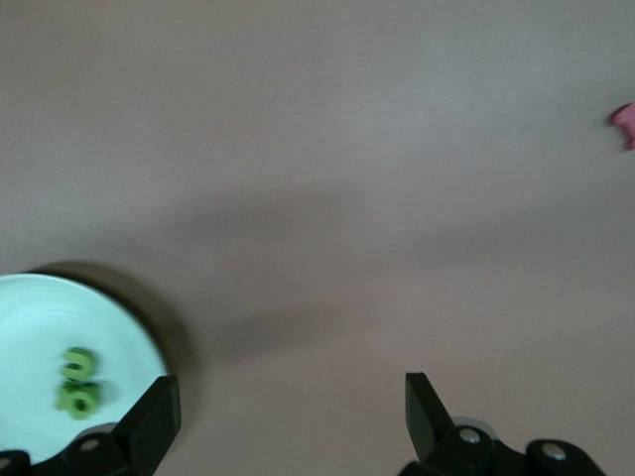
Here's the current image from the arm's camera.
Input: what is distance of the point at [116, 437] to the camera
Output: 0.111 meters
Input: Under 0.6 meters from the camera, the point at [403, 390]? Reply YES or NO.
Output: YES
